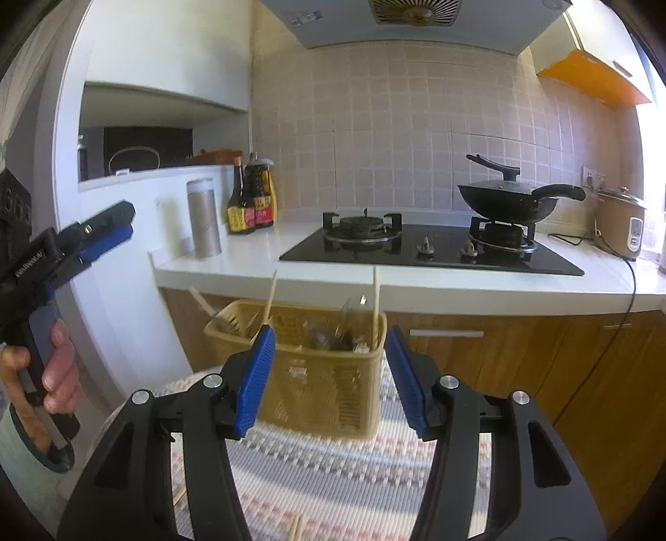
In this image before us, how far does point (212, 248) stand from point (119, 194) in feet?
0.940

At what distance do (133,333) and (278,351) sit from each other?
53.2 centimetres

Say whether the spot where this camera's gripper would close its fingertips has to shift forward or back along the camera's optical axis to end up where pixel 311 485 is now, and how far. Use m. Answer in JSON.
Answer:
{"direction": "forward", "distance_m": 0.073}

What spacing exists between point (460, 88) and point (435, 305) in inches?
33.83

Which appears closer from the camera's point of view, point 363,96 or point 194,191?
point 194,191

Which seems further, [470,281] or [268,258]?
[268,258]

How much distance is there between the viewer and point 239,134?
94.0 centimetres

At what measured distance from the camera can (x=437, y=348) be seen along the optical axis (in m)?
0.443

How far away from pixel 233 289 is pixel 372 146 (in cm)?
72.3

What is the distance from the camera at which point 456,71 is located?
668mm

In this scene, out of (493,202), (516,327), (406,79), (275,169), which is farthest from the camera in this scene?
(275,169)

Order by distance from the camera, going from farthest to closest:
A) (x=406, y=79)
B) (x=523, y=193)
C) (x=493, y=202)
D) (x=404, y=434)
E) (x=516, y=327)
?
(x=406, y=79)
(x=493, y=202)
(x=523, y=193)
(x=516, y=327)
(x=404, y=434)

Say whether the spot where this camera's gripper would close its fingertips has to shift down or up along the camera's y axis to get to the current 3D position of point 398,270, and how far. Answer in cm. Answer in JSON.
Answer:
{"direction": "up", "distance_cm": 3.7}

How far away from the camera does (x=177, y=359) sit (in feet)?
2.095

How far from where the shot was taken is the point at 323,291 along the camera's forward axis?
0.443 metres

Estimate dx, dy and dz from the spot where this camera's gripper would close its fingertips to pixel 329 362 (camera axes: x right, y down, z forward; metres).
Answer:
(-0.004, 0.042, 0.082)

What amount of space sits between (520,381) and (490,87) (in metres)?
1.005

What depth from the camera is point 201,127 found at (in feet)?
3.157

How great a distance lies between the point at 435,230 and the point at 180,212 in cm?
77.6

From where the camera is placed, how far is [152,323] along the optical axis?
555mm

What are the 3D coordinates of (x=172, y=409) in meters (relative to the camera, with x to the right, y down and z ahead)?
(-0.052, 0.045, 0.063)

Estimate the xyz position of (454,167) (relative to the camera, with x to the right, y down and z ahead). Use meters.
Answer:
(0.456, -0.387, 0.821)

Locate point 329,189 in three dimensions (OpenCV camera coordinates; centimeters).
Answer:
(-1.1, -32.1, 97.3)

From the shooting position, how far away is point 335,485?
202mm

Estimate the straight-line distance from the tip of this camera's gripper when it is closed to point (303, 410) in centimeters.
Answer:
17.4

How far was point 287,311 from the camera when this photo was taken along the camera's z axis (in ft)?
0.953

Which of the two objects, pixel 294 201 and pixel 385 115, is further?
pixel 294 201
